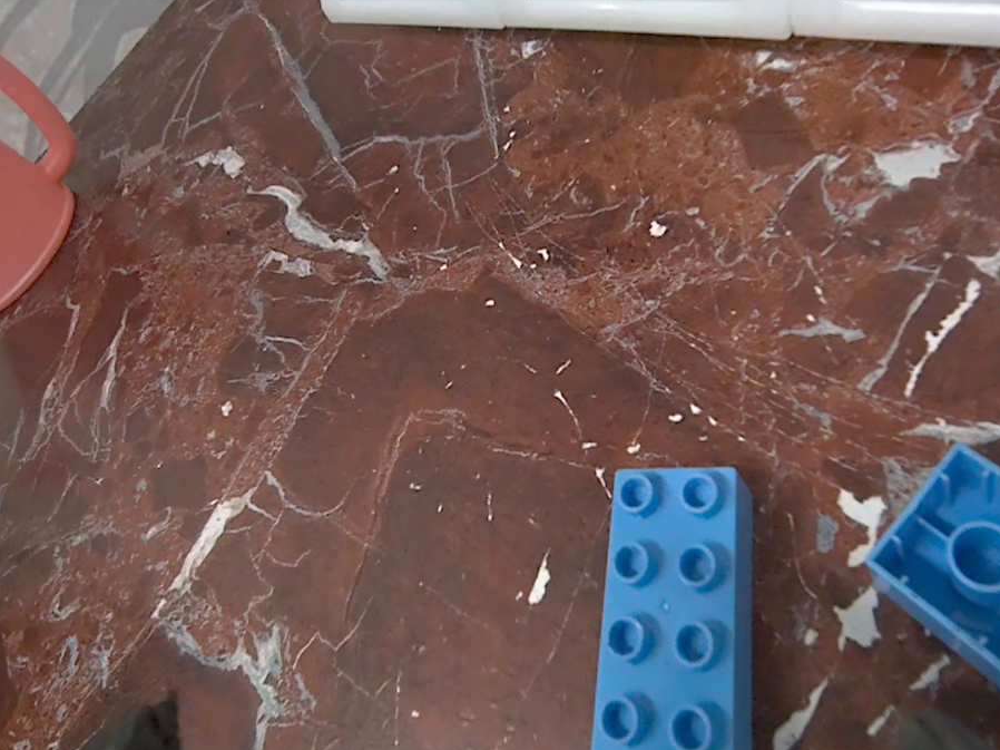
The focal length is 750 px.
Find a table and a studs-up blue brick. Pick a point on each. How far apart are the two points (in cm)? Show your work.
Table: at (409, 222), depth ~ 31.6 cm
Studs-up blue brick: at (676, 623), depth ~ 17.3 cm
Difference in the image plane ~ 13.2 cm
Depth difference = 31.6 - 17.3 = 14.3 cm
Total distance = sqrt(difference in the image plane**2 + depth difference**2) = sqrt(13.2**2 + 14.3**2) = 19.5 cm
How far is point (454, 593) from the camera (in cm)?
22.5
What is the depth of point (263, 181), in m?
0.39
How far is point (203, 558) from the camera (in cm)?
27.9
